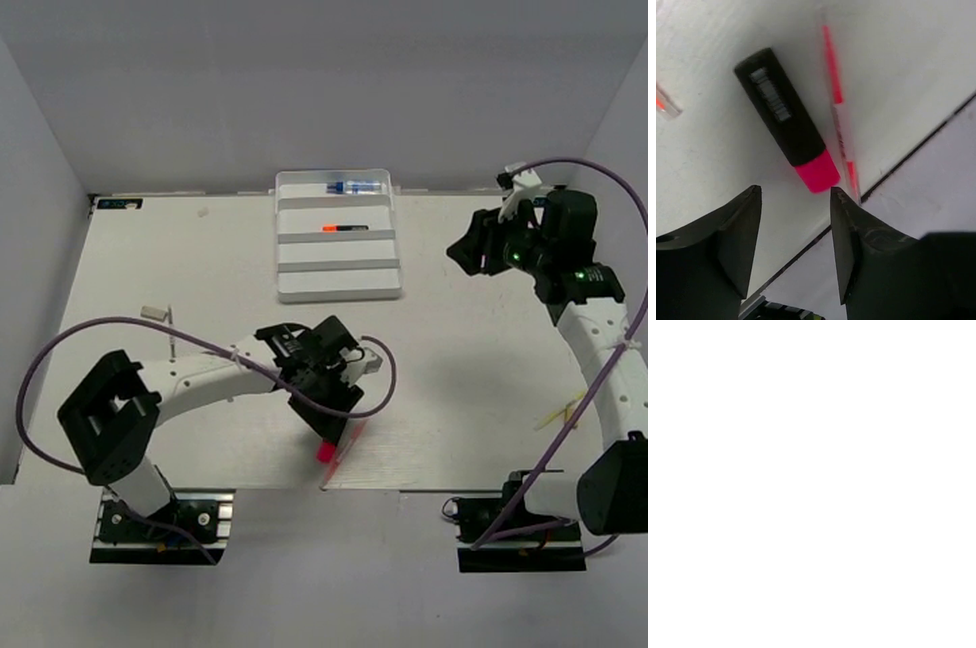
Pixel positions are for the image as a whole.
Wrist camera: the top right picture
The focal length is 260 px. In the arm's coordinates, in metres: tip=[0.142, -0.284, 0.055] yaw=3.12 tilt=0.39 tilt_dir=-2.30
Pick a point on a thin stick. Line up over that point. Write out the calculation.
Thin stick: pixel (840, 133)
Going straight down, the gripper lands at: (782, 158)
Gap right in the image ≈ 0.041 m
Gap up in the image ≈ 0.014 m
Image right, in the arm's axes = (cos(yaw), sin(yaw)) = (cos(3.12), sin(3.12)) = (-1.000, 0.022)
Image up, in the arm's axes = (-sin(yaw), cos(yaw)) = (-0.022, -1.000)
Move = gap right × image right + gap up × image up = 0.041 × (-1.000, 0.022) + 0.014 × (-0.022, -1.000) = (-0.041, -0.013) m
Target = tip + move = (0.142, -0.284) + (-0.041, -0.013) = (0.101, -0.297) m
Distance to move = √((-0.041)² + (-0.013)²) = 0.043 m
Already lined up (within 0.02 m)? 0.043 ≥ 0.02, so no
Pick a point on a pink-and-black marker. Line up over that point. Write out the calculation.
Pink-and-black marker: pixel (784, 119)
Going straight down, the gripper lands at: (782, 158)
Gap right in the image ≈ 0.000 m
Gap up in the image ≈ 0.032 m
Image right, in the arm's axes = (cos(yaw), sin(yaw)) = (cos(3.12), sin(3.12)) = (-1.000, 0.022)
Image up, in the arm's axes = (-sin(yaw), cos(yaw)) = (-0.022, -1.000)
Move = gap right × image right + gap up × image up = 0.000 × (-1.000, 0.022) + 0.032 × (-0.022, -1.000) = (-0.001, -0.032) m
Target = tip + move = (0.142, -0.284) + (-0.001, -0.032) = (0.141, -0.316) m
Distance to move = √((-0.001)² + (-0.032)²) = 0.032 m
Already lined up (within 0.02 m)? 0.032 ≥ 0.02, so no
